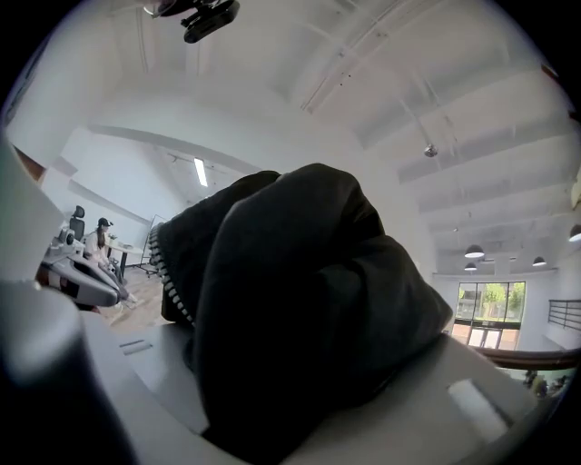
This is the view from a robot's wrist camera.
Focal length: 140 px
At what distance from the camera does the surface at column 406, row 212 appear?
Roughly 2.85 m.

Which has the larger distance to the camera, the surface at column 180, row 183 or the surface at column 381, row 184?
The surface at column 180, row 183.

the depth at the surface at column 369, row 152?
Roughly 2.20 m.

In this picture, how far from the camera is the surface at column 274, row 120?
Roughly 1.38 m.

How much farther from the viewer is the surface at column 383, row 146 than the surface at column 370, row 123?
Roughly 0.38 m.

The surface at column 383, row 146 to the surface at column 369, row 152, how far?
Roughly 0.35 m.

